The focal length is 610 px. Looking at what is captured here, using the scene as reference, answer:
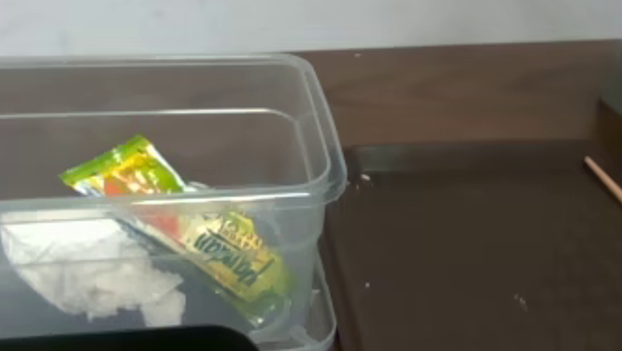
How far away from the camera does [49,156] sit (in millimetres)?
347

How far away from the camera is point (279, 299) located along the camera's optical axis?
0.278 m

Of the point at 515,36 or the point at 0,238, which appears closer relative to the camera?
the point at 0,238

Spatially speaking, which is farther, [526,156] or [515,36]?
[515,36]

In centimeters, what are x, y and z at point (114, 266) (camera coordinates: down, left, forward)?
(3.8, 8.1, 24.8)

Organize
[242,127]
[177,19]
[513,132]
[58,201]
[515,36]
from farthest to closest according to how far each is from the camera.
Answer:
[515,36] > [177,19] > [513,132] > [242,127] > [58,201]

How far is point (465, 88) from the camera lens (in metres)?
0.561

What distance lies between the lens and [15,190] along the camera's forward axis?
355 mm

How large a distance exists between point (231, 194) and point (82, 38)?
1.292 feet

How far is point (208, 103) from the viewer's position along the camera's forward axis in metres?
0.339

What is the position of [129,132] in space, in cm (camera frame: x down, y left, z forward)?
(-2.4, 10.4, 34.5)

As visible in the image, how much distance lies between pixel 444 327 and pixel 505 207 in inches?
4.84

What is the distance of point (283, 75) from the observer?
0.325 m

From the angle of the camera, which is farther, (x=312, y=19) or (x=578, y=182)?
(x=312, y=19)

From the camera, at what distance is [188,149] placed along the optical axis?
356 millimetres

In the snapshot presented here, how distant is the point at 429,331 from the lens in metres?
0.308

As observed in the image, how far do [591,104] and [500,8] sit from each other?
0.498 feet

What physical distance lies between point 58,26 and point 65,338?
38.9 cm

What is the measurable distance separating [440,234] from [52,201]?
9.17 inches

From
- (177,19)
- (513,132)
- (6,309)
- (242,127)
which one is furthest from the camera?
(177,19)

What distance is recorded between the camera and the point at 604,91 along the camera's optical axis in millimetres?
556

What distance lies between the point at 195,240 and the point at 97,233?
38mm

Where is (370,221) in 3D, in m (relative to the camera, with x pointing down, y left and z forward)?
(0.029, -0.037, 0.382)
